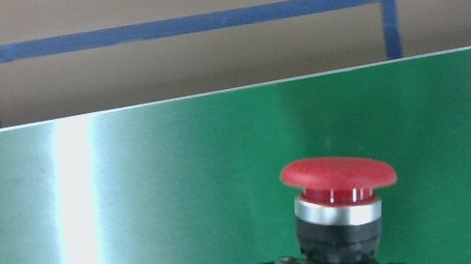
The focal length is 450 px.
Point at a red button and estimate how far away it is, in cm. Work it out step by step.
Location: (330, 181)
Endpoints: (282, 181), (395, 181)
Apparent size = 395 - 282 = 113 px
True size: about 4.0 cm
Depth = focal length * true size / apparent size = 450 * 4.0 / 113 = 15.9 cm
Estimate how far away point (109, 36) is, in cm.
26.6
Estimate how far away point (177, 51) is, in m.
0.27
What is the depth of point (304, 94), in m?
0.21
